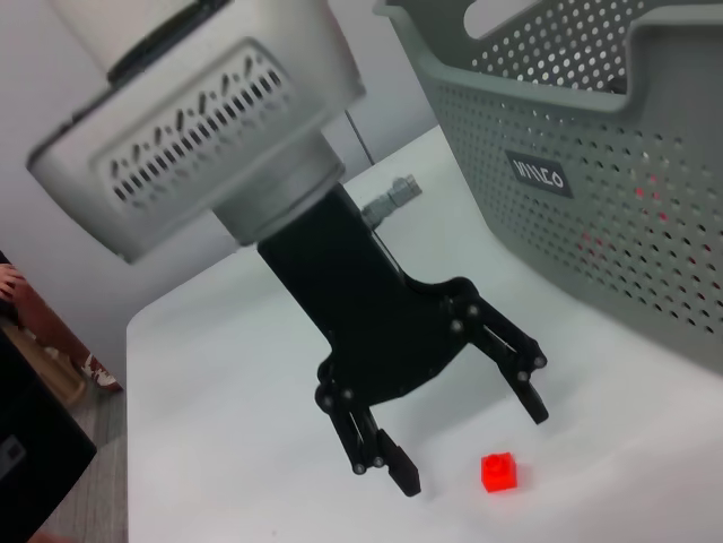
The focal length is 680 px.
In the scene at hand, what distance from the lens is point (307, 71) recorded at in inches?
8.58

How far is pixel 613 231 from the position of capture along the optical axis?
333mm

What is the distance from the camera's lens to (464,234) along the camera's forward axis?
22.02 inches

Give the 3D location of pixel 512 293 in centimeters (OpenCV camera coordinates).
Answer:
(9.8, 1.2, 46.8)

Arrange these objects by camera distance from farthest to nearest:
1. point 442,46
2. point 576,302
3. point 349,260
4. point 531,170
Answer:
1. point 442,46
2. point 576,302
3. point 531,170
4. point 349,260

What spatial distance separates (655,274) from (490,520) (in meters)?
0.14

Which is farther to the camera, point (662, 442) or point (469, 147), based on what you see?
point (469, 147)

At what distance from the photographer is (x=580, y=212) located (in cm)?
35.1

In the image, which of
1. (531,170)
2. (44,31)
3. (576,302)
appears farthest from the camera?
(44,31)

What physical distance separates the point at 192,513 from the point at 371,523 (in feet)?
0.45

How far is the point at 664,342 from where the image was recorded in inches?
14.26

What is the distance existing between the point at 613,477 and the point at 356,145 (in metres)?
0.55

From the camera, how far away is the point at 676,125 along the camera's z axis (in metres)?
0.25

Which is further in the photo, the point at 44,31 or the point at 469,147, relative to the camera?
the point at 44,31

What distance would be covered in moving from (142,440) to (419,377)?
308 millimetres

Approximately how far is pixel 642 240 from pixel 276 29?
19.6 centimetres

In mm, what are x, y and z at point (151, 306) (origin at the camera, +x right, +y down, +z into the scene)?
(-235, 33, 748)

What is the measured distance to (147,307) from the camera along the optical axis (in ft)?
2.47

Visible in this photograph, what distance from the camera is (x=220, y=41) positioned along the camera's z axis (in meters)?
0.21

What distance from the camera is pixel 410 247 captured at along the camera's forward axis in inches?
22.96

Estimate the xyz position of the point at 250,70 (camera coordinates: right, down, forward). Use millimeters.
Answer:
(-37, -64, 214)

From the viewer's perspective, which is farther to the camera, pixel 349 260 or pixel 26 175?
pixel 26 175

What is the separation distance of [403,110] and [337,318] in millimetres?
542
